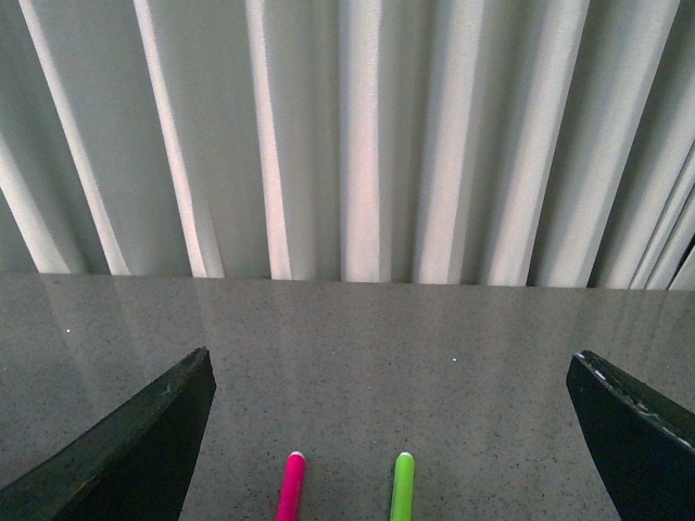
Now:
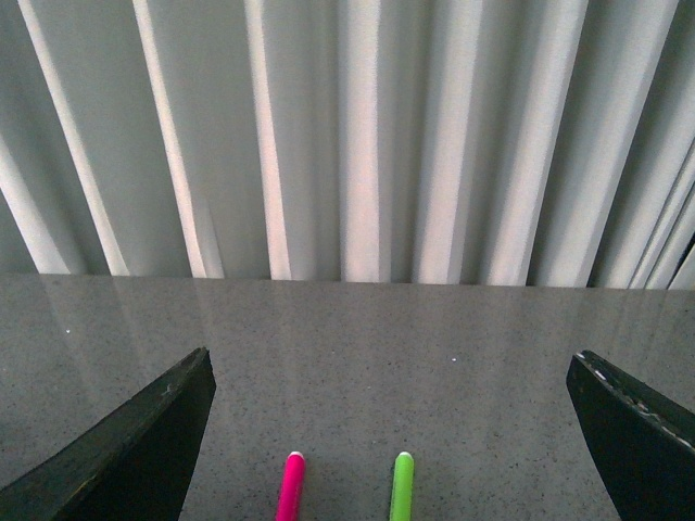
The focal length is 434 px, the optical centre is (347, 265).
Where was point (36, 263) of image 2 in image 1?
[36, 262]
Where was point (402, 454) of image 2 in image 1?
[402, 454]
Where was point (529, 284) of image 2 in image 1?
[529, 285]
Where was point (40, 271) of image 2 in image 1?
[40, 271]
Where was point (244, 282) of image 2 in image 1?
[245, 282]
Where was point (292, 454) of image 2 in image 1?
[293, 454]
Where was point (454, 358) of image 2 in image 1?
[454, 358]
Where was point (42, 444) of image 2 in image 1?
[43, 444]
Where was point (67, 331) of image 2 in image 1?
[68, 331]
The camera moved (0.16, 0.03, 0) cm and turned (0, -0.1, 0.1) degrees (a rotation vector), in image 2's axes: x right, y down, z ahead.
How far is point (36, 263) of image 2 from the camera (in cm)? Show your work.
Match in image 1: (36, 262)
Lens distortion: small
Without the rotation = (36, 262) rotated by (0, 0.1, -0.1) degrees = (37, 263)
Disparity in x = 37 - 36 = 1 px, too small to triangulate
Depth ≈ 70.3 cm
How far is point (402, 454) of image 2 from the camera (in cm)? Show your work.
Match in image 1: (402, 454)
Lens distortion: small
Without the rotation = (402, 454) rotated by (0, 0.1, -0.1) degrees = (403, 454)
Disparity in x = 403 - 402 = 1 px, too small to triangulate
Depth ≈ 38.5 cm
